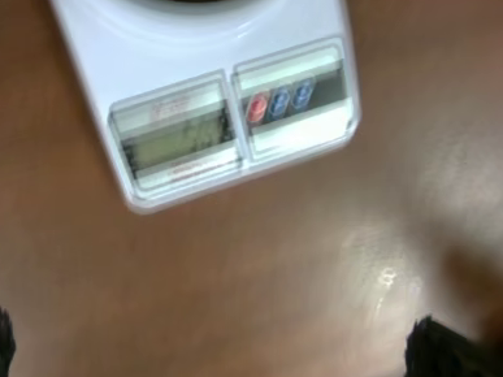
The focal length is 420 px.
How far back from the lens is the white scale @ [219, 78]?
I'd say 24.1 cm.
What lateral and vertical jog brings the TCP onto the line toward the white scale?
Just 0.1 cm to the right and 2.3 cm up.
